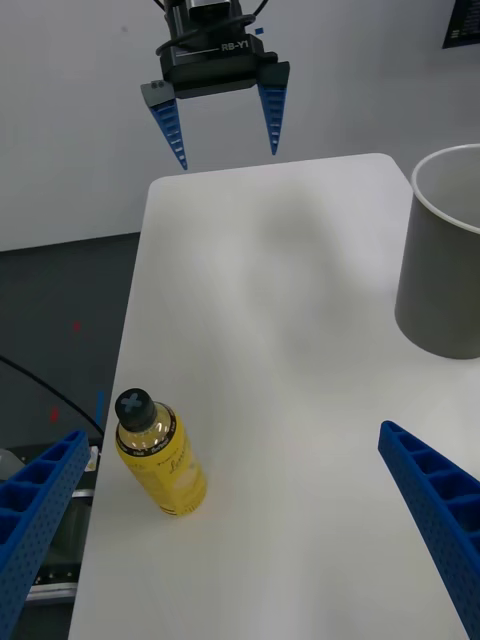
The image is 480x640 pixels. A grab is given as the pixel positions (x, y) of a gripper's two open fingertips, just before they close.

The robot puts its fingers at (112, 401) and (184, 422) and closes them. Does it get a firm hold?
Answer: Yes

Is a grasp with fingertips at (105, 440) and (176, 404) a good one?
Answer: Yes

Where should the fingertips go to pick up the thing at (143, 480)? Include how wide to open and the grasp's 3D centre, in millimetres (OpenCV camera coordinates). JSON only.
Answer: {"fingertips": [[98, 429], [186, 421]], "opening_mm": 77, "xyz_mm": [-81, 89, 341]}

